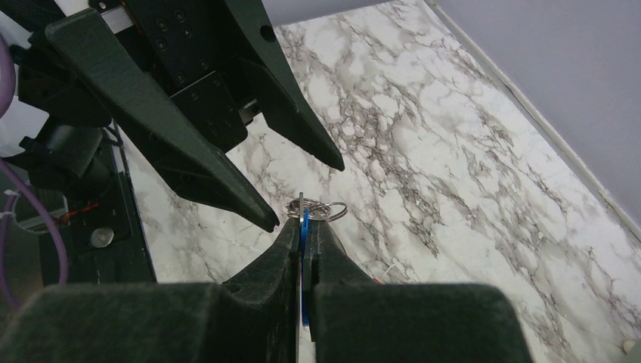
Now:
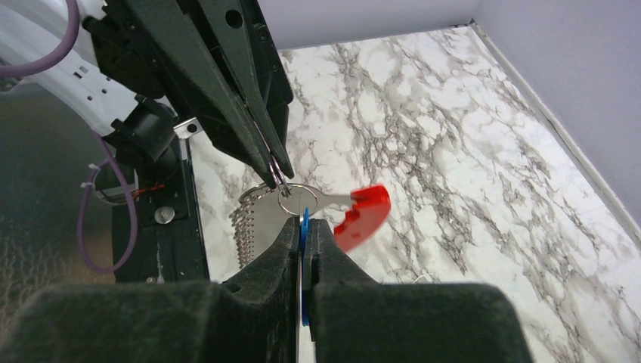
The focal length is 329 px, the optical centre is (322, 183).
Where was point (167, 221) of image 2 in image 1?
[106, 243]
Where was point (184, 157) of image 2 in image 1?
[120, 169]
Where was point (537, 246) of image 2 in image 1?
[507, 218]
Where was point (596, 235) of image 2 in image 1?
[563, 198]
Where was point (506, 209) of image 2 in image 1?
[472, 183]
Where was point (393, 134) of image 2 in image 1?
[349, 118]
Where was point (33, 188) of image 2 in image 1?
out of view
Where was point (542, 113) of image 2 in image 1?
[499, 79]
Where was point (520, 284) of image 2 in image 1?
[493, 259]
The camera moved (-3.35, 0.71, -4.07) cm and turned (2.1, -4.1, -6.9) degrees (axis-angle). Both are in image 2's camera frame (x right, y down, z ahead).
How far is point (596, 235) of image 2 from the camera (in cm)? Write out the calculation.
Same point in image 1: (563, 198)
Lens distortion: small
Without the rotation = (563, 198) rotated by (-2.1, 4.1, 6.9) degrees = (598, 243)
Shift in y = 243 - 235 = 8 px, too small to triangulate
Depth by eye ≈ 56.6 cm
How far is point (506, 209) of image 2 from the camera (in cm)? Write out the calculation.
Same point in image 1: (472, 183)
Lens distortion: small
Without the rotation = (472, 183) rotated by (-2.1, 4.1, 6.9) degrees = (500, 215)
Shift in x = 500 - 506 = -6 px, too small to triangulate
Depth by eye ≈ 57.5 cm
